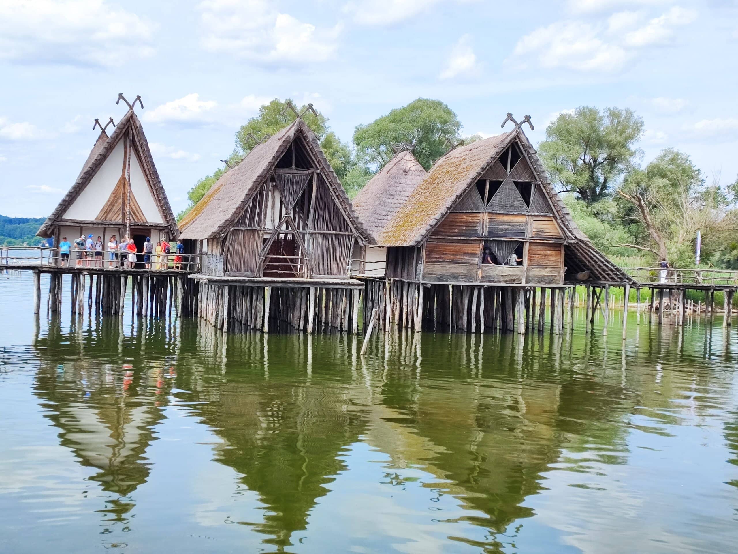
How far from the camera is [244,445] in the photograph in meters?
11.5

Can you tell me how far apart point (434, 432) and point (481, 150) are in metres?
16.8

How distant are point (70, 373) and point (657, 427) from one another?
11.0m

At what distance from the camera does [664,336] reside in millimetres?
30234

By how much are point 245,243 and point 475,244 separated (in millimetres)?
7365

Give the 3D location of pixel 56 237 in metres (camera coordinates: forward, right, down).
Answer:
(27.61, -10.11, -1.27)

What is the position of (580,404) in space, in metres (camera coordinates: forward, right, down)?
(15.76, 3.90, 2.34)

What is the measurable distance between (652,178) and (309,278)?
33.8m

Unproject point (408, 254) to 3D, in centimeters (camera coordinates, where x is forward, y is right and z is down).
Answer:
(2819, 131, -74)

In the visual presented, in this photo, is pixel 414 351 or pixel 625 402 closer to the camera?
pixel 625 402

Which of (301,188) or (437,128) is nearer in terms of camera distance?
(301,188)

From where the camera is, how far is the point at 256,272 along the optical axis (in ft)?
82.0

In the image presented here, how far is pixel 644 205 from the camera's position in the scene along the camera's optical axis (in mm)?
42531

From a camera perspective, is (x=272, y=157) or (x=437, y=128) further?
(x=437, y=128)

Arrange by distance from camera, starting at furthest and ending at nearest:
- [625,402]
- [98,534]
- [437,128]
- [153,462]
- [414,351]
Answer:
1. [437,128]
2. [414,351]
3. [625,402]
4. [153,462]
5. [98,534]

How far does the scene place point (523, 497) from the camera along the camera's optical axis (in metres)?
9.73

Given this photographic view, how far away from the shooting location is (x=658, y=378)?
19.5m

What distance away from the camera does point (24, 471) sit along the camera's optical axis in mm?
9906

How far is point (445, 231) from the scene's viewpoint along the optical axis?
88.6 ft

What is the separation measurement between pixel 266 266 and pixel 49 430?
53.9 feet

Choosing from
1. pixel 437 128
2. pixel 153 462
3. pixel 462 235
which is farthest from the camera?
pixel 437 128

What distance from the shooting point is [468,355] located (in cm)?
2236

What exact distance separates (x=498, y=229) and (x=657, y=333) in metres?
8.62
